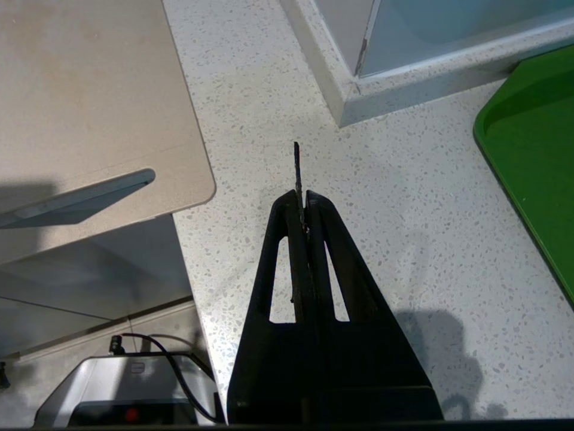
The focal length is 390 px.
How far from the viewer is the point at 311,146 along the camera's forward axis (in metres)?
0.34

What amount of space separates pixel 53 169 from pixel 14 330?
607 millimetres

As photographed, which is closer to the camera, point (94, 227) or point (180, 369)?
point (94, 227)

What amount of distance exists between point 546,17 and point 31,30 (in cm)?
47.7

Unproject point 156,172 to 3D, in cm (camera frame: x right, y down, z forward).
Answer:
(-11.1, -3.6, 32.6)

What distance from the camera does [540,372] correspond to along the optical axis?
28.2 cm

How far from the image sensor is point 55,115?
0.34 m

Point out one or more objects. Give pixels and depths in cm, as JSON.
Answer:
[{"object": "board", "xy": [57, 102], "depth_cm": 34.1}]

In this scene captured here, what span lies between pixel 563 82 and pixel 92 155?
0.43 metres

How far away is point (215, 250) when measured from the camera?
305mm

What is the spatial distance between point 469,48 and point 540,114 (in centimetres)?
9.3

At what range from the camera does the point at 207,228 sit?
311mm

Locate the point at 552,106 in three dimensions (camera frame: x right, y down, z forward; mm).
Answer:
(246, -101, 372)

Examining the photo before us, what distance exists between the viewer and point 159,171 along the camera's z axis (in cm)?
32.6

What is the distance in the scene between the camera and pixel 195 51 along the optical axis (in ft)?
1.21

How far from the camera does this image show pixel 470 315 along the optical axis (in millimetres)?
294
